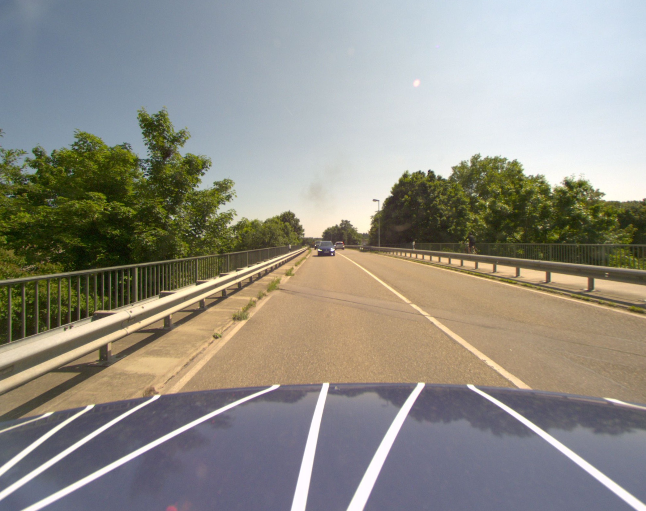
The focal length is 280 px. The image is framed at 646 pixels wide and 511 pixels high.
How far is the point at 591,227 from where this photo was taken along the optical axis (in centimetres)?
1717

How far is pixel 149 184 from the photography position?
996 centimetres

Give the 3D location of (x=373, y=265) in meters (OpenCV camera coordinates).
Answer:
(2.98, 0.55, 16.74)

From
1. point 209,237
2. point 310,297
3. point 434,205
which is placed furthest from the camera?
point 434,205

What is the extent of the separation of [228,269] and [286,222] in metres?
52.9

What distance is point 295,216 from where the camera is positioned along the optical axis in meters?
63.1

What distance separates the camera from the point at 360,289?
9093mm

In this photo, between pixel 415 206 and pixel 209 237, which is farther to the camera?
pixel 415 206

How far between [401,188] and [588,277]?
34.4 metres

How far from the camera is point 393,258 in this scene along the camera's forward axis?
69.0 ft

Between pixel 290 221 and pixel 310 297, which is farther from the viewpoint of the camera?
pixel 290 221

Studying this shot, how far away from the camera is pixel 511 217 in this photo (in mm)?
19953

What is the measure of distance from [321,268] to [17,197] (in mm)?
13302

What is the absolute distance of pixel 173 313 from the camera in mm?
4524

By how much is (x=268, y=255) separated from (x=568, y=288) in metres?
14.4

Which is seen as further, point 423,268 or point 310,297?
point 423,268

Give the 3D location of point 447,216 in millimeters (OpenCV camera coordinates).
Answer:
(16072, -5030, 35974)

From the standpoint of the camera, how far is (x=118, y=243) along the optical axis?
332 inches

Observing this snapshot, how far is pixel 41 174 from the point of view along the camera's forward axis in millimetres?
18264

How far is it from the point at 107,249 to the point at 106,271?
86 cm

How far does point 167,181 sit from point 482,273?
1213 cm

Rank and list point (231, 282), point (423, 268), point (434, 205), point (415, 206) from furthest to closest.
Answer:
point (415, 206)
point (434, 205)
point (423, 268)
point (231, 282)

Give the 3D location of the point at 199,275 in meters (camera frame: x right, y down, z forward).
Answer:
(-3.51, 0.56, 8.11)
